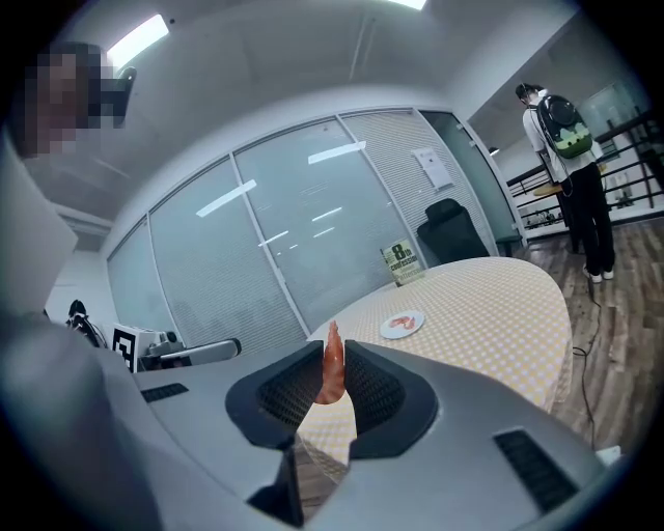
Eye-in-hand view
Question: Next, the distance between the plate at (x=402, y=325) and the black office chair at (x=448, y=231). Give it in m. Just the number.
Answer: 1.067

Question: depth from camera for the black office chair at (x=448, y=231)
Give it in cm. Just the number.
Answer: 110.2

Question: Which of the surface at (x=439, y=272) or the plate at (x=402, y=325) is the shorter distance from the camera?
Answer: plate at (x=402, y=325)

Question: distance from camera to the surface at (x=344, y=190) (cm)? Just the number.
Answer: 120.4

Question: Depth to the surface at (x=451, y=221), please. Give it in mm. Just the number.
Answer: 1095

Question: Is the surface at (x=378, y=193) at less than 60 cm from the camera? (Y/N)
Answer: N

